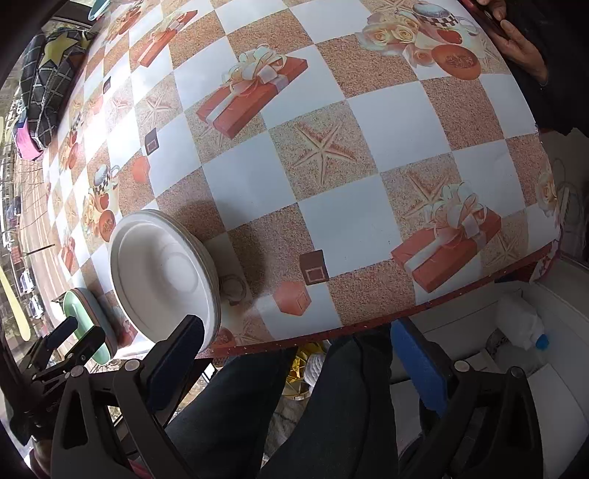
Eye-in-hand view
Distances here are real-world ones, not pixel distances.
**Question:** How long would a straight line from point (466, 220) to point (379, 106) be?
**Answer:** approx. 112 mm

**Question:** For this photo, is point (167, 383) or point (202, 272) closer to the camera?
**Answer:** point (167, 383)

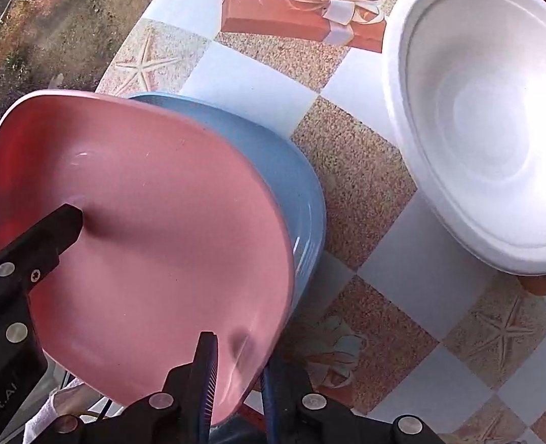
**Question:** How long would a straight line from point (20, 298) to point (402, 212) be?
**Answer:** approx. 172 mm

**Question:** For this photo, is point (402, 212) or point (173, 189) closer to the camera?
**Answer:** point (173, 189)

